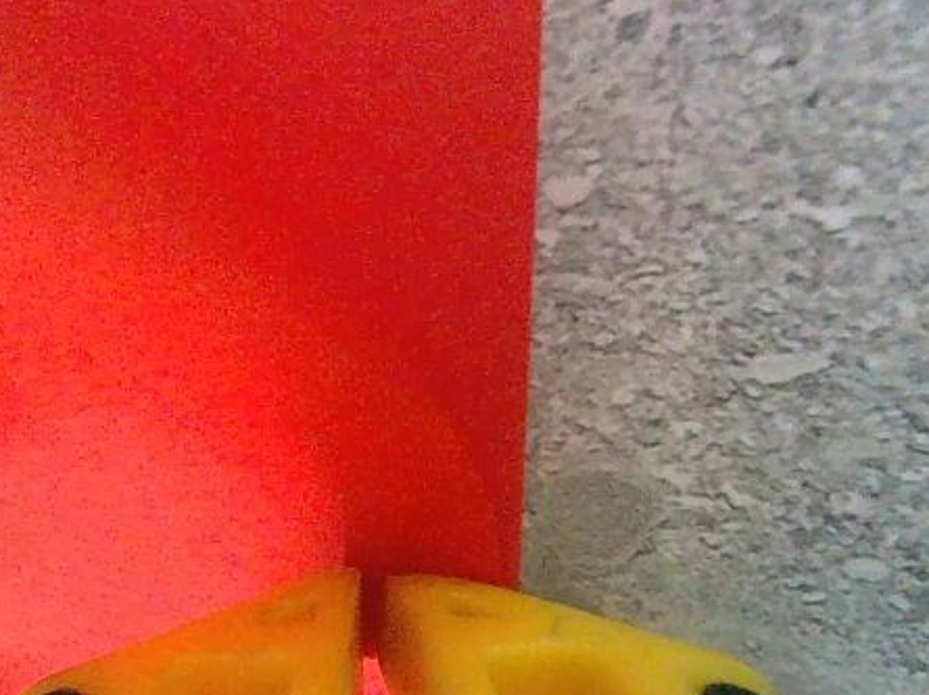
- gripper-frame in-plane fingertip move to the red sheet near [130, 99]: left by 25 mm, up by 56 mm
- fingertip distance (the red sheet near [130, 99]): 62 mm
